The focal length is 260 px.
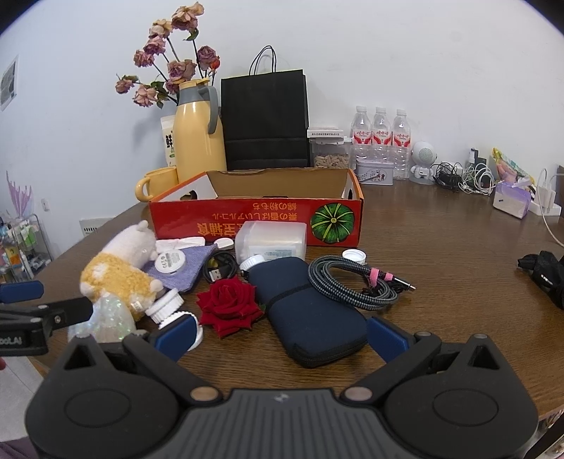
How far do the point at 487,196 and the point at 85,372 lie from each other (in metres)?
0.910

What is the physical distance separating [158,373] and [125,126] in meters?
1.136

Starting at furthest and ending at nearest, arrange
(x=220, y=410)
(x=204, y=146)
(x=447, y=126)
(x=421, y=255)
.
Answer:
(x=447, y=126) > (x=204, y=146) > (x=421, y=255) > (x=220, y=410)

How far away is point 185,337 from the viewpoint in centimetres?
11.4

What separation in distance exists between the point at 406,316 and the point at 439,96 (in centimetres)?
78.1

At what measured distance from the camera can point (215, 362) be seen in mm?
199

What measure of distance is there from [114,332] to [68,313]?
48 mm

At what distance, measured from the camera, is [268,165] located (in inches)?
28.68

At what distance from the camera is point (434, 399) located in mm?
48

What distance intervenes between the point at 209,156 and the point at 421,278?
0.560 m

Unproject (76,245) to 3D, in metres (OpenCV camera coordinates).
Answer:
(-0.439, -0.020, 0.432)

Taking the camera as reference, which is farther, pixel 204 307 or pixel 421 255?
pixel 421 255

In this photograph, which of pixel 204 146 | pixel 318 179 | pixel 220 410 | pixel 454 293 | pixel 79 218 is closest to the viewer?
pixel 220 410

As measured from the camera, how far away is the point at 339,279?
0.293 meters

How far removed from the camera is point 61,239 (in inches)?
48.23

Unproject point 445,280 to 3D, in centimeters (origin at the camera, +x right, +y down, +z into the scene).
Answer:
(19.9, 3.1, 27.5)

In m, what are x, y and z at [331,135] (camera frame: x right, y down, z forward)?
(0.127, -0.309, 0.621)

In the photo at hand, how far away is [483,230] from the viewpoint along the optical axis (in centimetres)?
39.6

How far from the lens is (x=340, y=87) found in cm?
67.5

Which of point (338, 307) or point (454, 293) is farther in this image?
point (454, 293)

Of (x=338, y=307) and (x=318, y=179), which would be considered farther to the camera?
(x=318, y=179)

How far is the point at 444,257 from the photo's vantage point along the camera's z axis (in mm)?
322

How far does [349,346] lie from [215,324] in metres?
0.115
